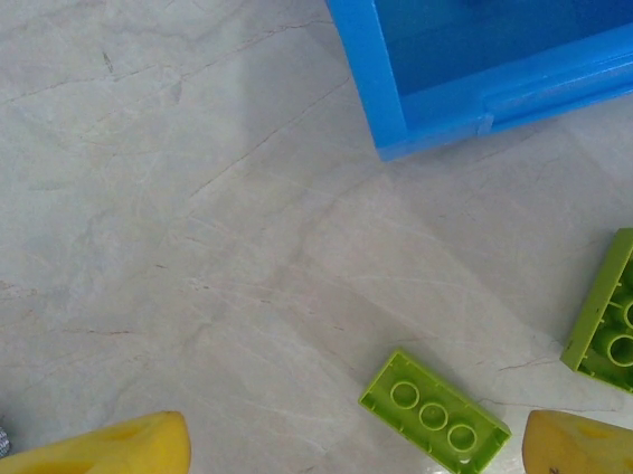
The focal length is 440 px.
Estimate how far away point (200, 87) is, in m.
0.217
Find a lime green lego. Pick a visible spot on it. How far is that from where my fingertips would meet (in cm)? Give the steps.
Where the fingertips would meet: at (355, 435), depth ≈ 9.3 cm
Lime green lego: at (451, 427), depth ≈ 19.7 cm
Ahead = object depth − fingertip depth = 19.7 − 9.3 = 10.4 cm
Right of the fingertips ≈ 4.4 cm
Down from the fingertips ≈ 3.6 cm
Straight-line distance = √(ahead² + right² + down²) = √(10.4² + 4.4² + 3.6²) = 11.9 cm
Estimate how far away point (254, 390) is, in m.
0.223
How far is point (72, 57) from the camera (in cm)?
22.6
